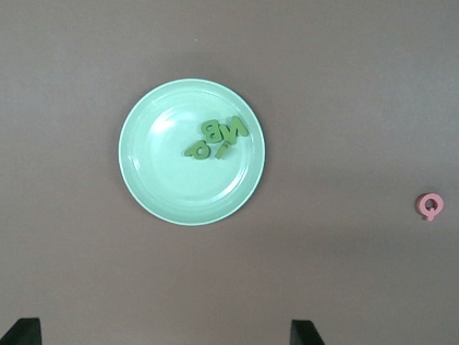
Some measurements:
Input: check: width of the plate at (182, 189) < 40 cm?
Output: yes
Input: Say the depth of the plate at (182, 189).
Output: The depth is 60.3 cm.
